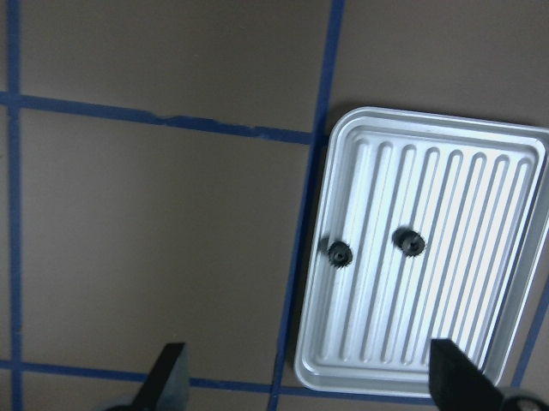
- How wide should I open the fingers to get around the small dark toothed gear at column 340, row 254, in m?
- 0.020 m.
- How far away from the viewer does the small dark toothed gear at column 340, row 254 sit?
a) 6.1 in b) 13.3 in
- b
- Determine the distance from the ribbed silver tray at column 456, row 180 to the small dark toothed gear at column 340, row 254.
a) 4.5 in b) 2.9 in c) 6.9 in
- a
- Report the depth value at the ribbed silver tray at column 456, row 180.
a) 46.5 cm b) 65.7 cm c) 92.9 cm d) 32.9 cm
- d
